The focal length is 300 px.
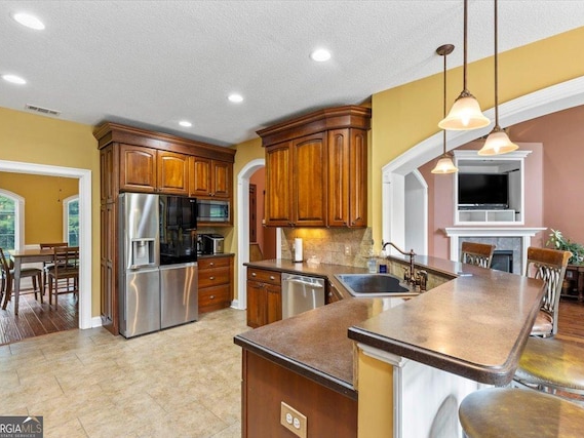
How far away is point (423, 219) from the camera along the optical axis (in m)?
5.92

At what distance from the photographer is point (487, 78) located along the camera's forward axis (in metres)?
2.42

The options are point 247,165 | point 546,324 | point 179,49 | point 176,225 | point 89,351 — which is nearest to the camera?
point 546,324

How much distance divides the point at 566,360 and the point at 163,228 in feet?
13.6

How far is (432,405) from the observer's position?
99 cm

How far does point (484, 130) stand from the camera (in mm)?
2637

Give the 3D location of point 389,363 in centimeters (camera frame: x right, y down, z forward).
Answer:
(26, 38, 78)

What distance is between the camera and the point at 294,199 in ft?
12.5

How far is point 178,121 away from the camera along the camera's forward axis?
13.6ft

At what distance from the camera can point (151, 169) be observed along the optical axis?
428 centimetres

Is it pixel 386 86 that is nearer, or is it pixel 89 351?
pixel 386 86

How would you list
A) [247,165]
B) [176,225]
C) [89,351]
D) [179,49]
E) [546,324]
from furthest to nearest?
[247,165], [176,225], [89,351], [179,49], [546,324]

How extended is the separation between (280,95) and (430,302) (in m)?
2.77

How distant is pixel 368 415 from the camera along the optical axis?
85 centimetres

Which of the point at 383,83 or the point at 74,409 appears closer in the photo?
the point at 74,409

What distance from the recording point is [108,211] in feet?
13.7

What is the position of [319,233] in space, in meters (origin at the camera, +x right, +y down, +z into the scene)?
(0.38, 0.19, 4.03)

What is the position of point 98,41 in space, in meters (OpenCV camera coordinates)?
(-1.41, -1.30, 2.28)

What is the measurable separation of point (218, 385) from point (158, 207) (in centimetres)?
240

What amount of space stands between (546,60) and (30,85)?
4.53 m

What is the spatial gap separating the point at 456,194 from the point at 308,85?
166 inches

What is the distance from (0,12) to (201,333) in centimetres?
356

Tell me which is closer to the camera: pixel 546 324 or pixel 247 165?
pixel 546 324
